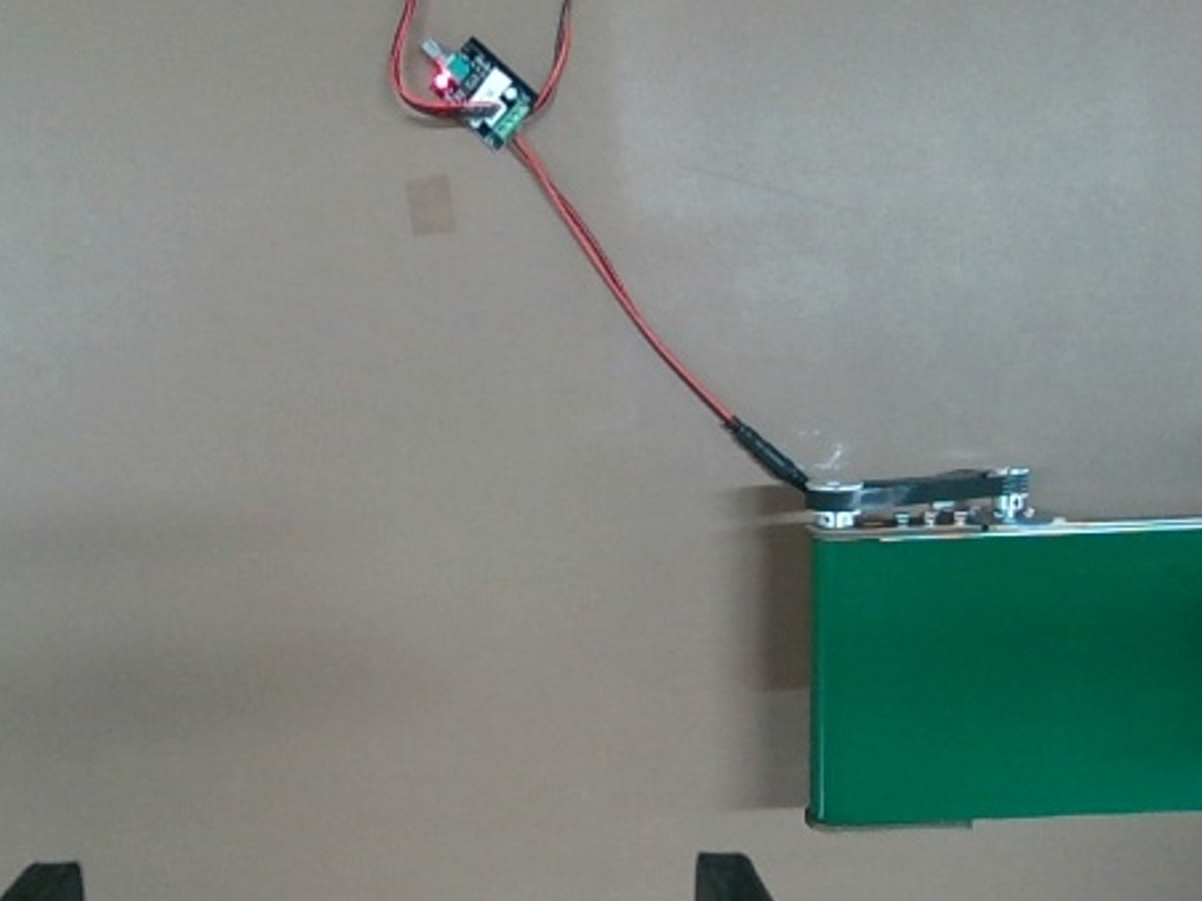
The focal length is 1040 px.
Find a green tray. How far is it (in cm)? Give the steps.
Pixel: (1043, 667)
Edge pixels: (1053, 526), (1063, 813)
Apparent size = sqrt((1063 - 1053)^2 + (813 - 526)^2) = 287 px
Real size: about 14.7 cm
Distance from the camera = focal length * real size / apparent size = 1040 * 14.7 / 287 = 53.3 cm
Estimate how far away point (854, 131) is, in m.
0.545
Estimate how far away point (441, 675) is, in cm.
59.1
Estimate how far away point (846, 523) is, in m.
0.512
